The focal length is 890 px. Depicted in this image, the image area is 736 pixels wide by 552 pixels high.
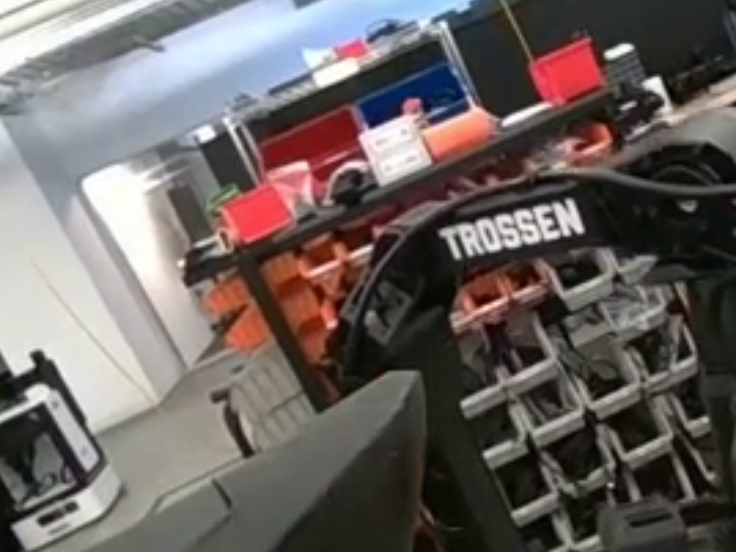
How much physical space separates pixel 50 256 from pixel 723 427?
17.492ft

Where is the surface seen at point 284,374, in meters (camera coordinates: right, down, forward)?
(-0.220, 0.280, 2.641)

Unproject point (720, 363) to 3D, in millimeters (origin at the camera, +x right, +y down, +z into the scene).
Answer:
(172, 44, 411)

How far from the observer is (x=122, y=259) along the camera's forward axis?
17.959 feet

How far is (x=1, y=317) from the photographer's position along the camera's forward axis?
542.1 cm

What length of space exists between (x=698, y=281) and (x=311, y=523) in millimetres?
386

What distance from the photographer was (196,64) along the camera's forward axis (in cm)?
521.3

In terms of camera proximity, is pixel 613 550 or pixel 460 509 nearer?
pixel 613 550

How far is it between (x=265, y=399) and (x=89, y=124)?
122.61 inches

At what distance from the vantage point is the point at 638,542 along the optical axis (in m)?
0.408

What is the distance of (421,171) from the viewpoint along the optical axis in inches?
84.13

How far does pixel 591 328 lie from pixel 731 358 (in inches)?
70.81

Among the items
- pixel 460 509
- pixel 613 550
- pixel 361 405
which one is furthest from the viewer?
pixel 460 509

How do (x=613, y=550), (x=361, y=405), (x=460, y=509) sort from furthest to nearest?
(x=460, y=509) → (x=613, y=550) → (x=361, y=405)

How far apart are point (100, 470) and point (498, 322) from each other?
356.9cm

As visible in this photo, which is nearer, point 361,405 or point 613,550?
point 361,405

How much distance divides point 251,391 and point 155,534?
8.830ft

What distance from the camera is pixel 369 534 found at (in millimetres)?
86

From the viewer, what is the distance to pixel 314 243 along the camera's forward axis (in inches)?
91.24

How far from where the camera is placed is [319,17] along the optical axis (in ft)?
16.682

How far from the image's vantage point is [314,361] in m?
2.516

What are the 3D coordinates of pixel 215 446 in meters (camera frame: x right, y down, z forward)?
(-0.758, 0.889, 4.935)
